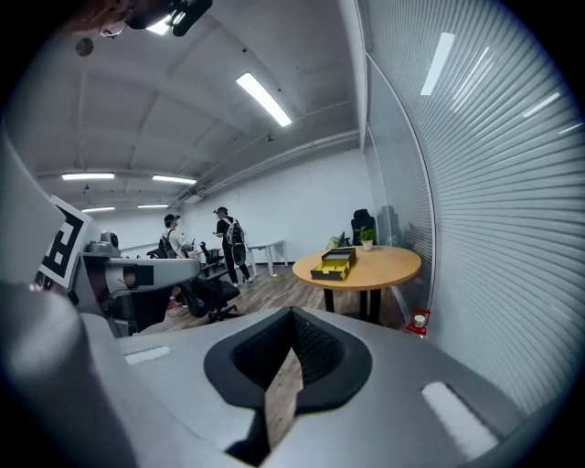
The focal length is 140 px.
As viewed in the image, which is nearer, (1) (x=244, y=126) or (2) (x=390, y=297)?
(2) (x=390, y=297)

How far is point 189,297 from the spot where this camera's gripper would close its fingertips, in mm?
1693

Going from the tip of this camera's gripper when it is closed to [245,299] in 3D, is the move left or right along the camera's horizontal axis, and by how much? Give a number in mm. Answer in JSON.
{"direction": "left", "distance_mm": 780}

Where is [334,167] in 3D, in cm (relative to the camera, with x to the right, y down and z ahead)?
(99.0, -160.0, 306.0)

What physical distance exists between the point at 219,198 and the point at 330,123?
436.5 centimetres

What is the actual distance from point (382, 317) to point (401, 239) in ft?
2.87

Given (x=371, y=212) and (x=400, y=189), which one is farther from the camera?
(x=371, y=212)

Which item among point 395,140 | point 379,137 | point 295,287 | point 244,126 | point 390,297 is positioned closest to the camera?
point 395,140

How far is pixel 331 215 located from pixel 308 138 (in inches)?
78.58

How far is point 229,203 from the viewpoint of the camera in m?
4.56

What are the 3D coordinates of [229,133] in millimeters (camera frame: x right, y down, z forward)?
(-1672, -2673, 3015)

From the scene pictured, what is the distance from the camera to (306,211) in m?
3.49

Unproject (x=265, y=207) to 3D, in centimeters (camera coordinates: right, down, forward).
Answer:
(-80.2, -80.3, 397.7)

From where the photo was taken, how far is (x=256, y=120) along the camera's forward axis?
8.572ft

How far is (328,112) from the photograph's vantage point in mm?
2383

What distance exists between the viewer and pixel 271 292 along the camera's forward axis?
7.436 ft

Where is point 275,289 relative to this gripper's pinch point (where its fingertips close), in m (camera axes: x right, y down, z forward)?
(-0.301, 0.931, 2.258)

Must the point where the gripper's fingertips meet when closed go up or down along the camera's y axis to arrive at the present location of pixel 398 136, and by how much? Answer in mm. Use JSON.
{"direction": "up", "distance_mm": 843}

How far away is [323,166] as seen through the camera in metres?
3.17

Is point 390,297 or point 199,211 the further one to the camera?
point 199,211

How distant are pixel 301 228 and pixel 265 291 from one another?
72.98 inches

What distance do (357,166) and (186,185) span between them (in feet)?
19.80

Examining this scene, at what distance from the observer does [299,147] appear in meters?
2.76

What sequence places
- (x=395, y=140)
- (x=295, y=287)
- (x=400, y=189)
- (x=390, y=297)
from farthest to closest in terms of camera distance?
(x=295, y=287), (x=390, y=297), (x=400, y=189), (x=395, y=140)

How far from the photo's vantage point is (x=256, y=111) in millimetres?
2369

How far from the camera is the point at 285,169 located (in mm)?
3580

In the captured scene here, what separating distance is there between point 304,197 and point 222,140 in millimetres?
2831
